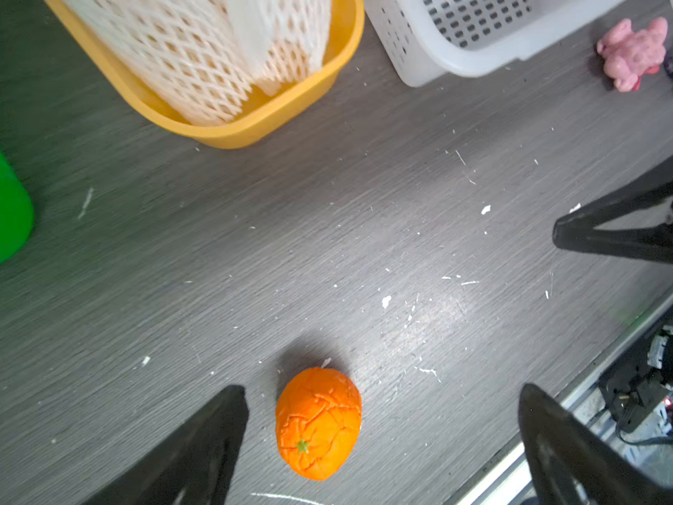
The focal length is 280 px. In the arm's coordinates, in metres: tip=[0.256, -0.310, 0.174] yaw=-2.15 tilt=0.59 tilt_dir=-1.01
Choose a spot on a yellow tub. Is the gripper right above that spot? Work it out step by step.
Yellow tub: pixel (268, 111)
Where the gripper would land: (326, 315)
Gap right in the image ≈ -0.043 m
Gap up in the image ≈ 0.132 m
Image right, in the arm's axes = (cos(yaw), sin(yaw)) = (cos(-2.15), sin(-2.15)) = (-0.547, -0.837)
Image up, in the arm's axes = (-sin(yaw), cos(yaw)) = (0.837, -0.547)
Move = gap right · image right + gap up · image up = -0.043 · (-0.547, -0.837) + 0.132 · (0.837, -0.547) = (0.134, -0.036) m
New position = tip + move = (0.256, -0.310) + (0.134, -0.036) = (0.390, -0.346) m
Length of the move = √(0.134² + (-0.036)²) = 0.139 m
Lined up (within 0.02 m)? 0.139 ≥ 0.02, so no
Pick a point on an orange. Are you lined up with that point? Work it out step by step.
Orange: pixel (318, 411)
Where the gripper would land: (326, 315)
Gap right in the image ≈ -0.010 m
Gap up in the image ≈ -0.050 m
Image right, in the arm's axes = (cos(yaw), sin(yaw)) = (cos(-2.15), sin(-2.15)) = (-0.547, -0.837)
Image up, in the arm's axes = (-sin(yaw), cos(yaw)) = (0.837, -0.547)
Move = gap right · image right + gap up · image up = -0.010 · (-0.547, -0.837) + (-0.050) · (0.837, -0.547) = (-0.036, 0.036) m
New position = tip + move = (0.256, -0.310) + (-0.036, 0.036) = (0.220, -0.274) m
Length of the move = √((-0.036)² + 0.036²) = 0.051 m
Lined up (within 0.02 m)? 0.051 ≥ 0.02, so no
